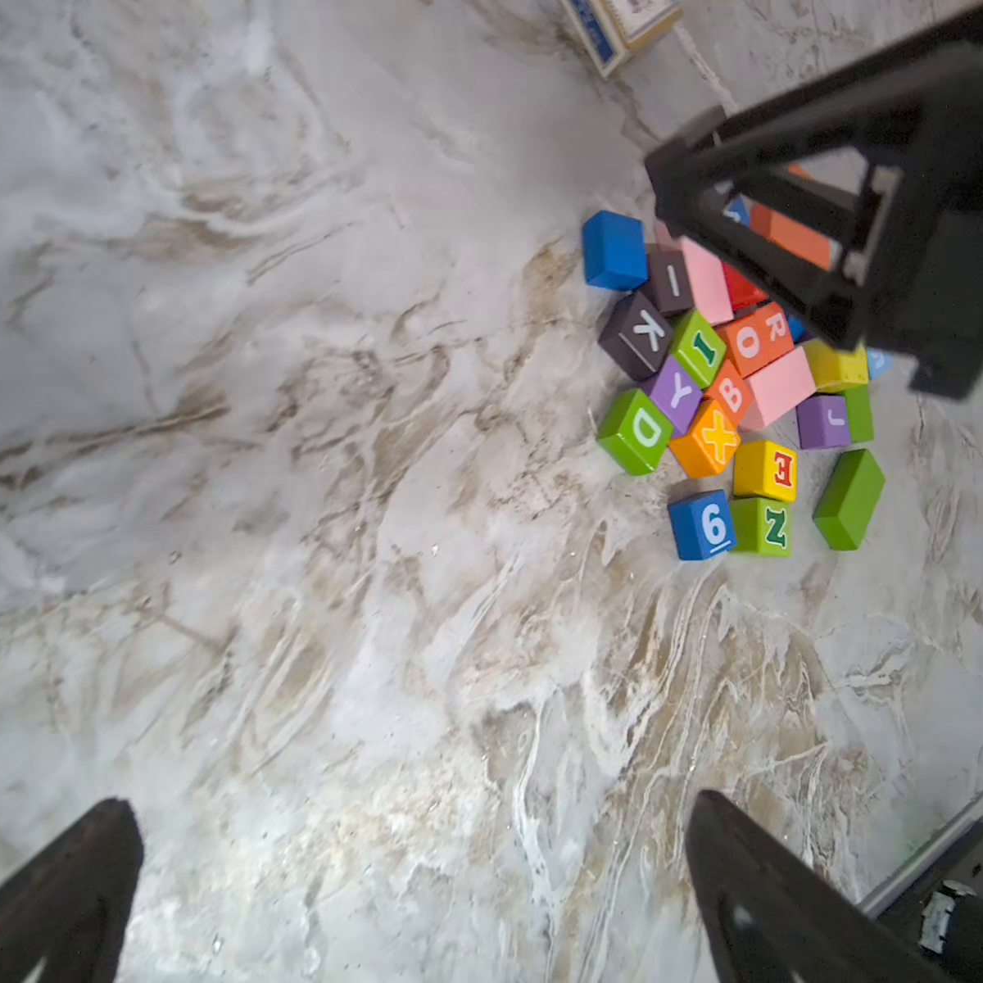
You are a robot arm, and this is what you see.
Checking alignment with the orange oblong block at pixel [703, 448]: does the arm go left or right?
Right
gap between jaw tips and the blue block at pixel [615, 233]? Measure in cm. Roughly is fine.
Approx. 27cm
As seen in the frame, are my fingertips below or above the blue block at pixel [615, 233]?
Below
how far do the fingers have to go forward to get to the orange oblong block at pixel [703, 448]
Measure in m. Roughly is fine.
Approx. 0.21m
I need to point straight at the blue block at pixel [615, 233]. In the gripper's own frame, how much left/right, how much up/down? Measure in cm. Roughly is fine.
Right 10cm; up 8cm
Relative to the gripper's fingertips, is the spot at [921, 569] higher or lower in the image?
Higher
